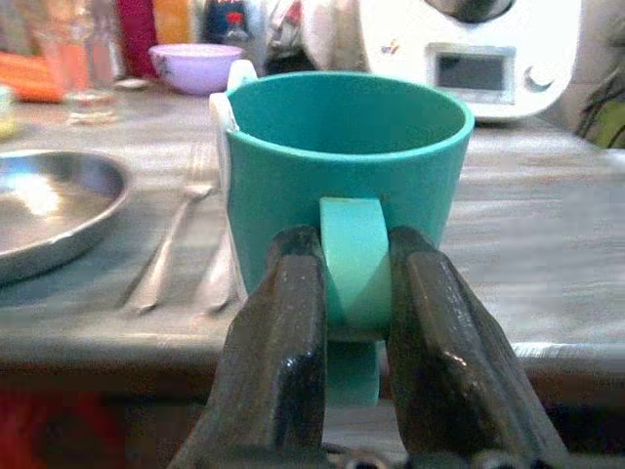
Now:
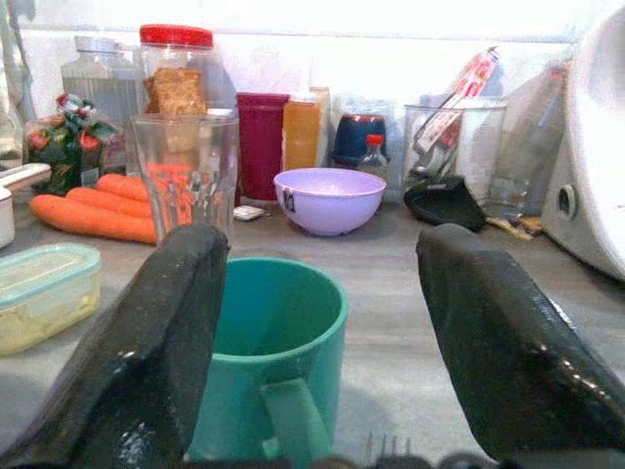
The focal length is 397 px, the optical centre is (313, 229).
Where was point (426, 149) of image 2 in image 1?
[278, 25]
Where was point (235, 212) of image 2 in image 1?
[122, 83]
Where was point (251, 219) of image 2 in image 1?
[138, 88]
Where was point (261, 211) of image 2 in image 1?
[145, 82]
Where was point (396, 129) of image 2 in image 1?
[256, 12]
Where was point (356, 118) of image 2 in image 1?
[219, 1]
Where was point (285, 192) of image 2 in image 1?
[159, 57]
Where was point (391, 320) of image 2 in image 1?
hidden
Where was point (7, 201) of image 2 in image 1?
out of view
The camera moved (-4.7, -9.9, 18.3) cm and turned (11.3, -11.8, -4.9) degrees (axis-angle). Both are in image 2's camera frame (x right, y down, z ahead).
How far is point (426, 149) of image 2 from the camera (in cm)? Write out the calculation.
In image 1: (278, 25)
Lens distortion: small
Without the rotation = (278, 25) rotated by (-11.3, 11.8, 4.9) degrees = (373, 116)
Shift in x = 373 − 426 = -53 px
Pixels from centre = 373 − 313 = 60 px
Depth = (focal length × move right − pixels from centre × move ahead) ÷ shift = (397 × (-4.7) − 60 × 18.3) ÷ (-53) = (-1865.9 − 1098) ÷ (-53) = -2963.9 ÷ (-53) = 55.9 cm
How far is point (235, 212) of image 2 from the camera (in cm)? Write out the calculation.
In image 1: (122, 83)
Lens distortion: small
Without the rotation = (122, 83) rotated by (-11.3, 11.8, 4.9) degrees = (230, 163)
Shift in y = 163 − 212 = -49 px
Pixels from centre = 163 − 229 = -66 px
Depth = (focal length × move down − pixels from centre × move ahead) ÷ shift = (397 × (-9.9) − (-66) × 18.3) ÷ (-49) = (-3930.3 − (-1207.8)) ÷ (-49) = -2722.5 ÷ (-49) = 55.6 cm
